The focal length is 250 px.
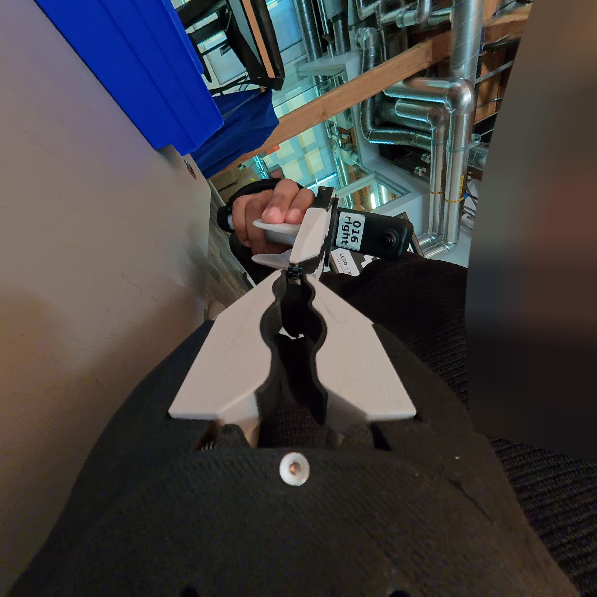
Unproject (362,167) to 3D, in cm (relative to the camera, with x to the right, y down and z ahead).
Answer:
(104.4, -214.6, 409.1)

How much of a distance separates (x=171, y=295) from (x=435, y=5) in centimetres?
362.6

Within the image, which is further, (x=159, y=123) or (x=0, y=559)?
(x=159, y=123)

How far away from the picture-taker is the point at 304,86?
15.410 feet

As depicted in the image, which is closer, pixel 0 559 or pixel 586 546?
pixel 0 559

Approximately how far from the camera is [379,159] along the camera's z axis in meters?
4.000

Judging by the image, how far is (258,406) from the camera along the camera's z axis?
0.069 m

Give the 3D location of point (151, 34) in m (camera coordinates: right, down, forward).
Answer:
(-0.147, -0.266, 0.252)

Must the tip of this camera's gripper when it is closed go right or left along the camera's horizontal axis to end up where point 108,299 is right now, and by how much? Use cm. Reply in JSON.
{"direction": "left", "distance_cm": 11.9}

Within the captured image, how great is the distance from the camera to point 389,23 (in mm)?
2772

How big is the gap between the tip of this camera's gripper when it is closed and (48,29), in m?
0.326

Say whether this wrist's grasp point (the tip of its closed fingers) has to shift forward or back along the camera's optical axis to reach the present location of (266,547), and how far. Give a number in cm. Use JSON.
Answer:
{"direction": "back", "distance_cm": 11.2}

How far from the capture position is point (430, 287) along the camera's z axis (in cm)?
30.6

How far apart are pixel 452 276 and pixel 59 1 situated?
478 millimetres

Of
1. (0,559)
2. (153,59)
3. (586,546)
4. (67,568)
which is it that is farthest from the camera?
(153,59)

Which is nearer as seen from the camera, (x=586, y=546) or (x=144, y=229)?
(x=586, y=546)

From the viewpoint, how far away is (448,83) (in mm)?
2101

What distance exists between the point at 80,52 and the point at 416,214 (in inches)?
136.78

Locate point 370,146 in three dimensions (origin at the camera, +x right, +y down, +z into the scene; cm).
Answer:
(114.1, -240.3, 395.5)

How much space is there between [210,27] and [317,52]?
3586mm

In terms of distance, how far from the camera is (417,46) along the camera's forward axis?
2339mm

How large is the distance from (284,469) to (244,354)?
3.7 centimetres

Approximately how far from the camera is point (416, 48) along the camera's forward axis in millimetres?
2331

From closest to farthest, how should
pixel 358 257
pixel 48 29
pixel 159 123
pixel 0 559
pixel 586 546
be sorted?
pixel 0 559 → pixel 586 546 → pixel 48 29 → pixel 159 123 → pixel 358 257

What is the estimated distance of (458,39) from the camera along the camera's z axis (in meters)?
1.990

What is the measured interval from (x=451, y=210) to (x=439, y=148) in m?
0.636

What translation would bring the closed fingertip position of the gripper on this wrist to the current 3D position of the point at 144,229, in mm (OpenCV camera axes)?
(-142, -49, 77)
